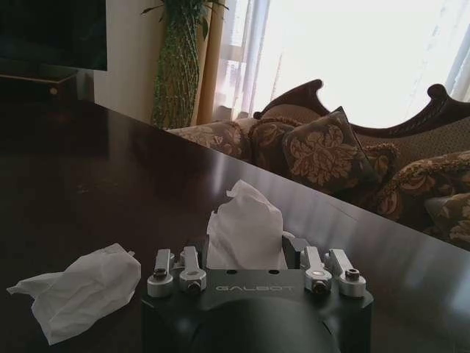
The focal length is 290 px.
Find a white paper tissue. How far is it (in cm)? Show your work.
Pixel: (74, 297)
Opposite edges: (69, 266), (92, 324)
Size in pixels = √((92 − 69)² + (324 − 266)²) = 62 px
Actual size ≈ 3.7 cm
Depth = focal length × actual size / size in pixels = 290 × 3.7 / 62 = 17.3 cm
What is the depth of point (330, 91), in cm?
208.6
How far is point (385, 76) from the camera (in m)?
1.864
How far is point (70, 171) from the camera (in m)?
0.353
